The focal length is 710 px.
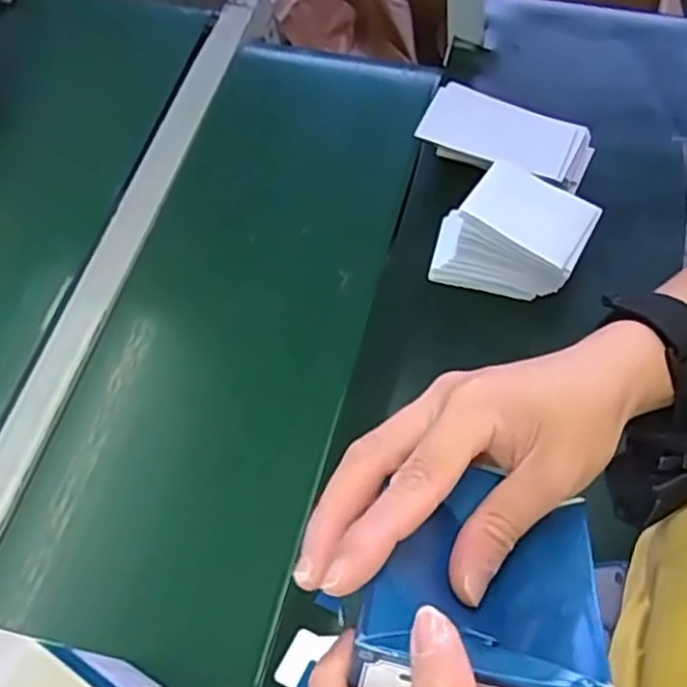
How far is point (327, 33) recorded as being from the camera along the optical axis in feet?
3.99

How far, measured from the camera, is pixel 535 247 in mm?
583

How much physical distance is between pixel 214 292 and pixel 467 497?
50.4 cm

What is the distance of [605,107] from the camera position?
75.8cm

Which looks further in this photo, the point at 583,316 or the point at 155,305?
the point at 155,305

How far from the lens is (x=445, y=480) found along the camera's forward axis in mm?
236

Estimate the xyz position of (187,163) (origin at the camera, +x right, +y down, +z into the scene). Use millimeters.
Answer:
(-151, -187, 799)

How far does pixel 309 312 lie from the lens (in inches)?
28.15

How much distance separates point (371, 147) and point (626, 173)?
279mm

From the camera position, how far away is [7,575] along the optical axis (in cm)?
63.6

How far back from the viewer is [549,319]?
0.65 m

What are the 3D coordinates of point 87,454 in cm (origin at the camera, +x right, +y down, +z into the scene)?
(-21.1, 9.8, 67.2)

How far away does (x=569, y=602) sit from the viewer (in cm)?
23.3

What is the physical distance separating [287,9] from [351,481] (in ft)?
3.45

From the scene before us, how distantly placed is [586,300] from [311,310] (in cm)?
26.7

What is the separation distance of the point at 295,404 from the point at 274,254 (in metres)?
0.15

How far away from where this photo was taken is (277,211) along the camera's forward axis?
770mm

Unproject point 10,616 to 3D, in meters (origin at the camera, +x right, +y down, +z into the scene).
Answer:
(-0.251, 0.216, 0.616)

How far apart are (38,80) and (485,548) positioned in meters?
0.91
